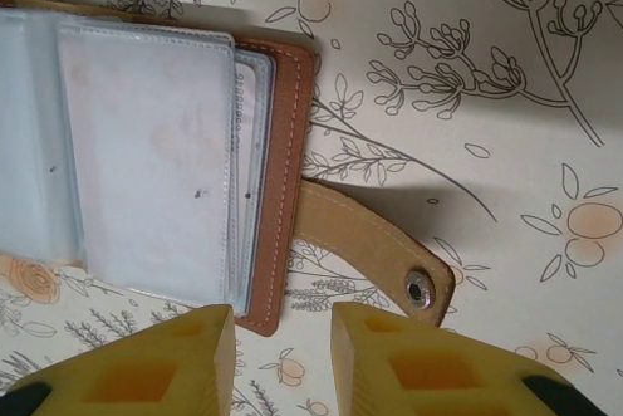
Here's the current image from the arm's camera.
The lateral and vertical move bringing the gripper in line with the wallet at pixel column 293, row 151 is 0.4 cm right and 0.6 cm up.
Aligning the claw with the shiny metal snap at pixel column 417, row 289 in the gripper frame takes 3.7 cm right and 2.0 cm down.
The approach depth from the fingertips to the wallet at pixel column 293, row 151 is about 6.1 cm.
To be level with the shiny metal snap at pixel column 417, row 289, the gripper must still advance 3.2 cm.
